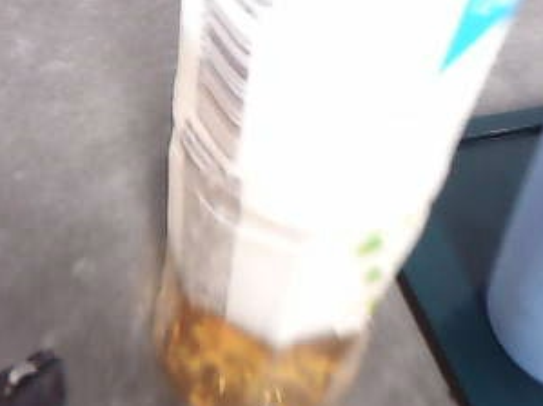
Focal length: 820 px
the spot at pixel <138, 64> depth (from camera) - 337 mm
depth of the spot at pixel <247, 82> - 147 mm
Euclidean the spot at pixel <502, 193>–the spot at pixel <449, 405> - 92 mm
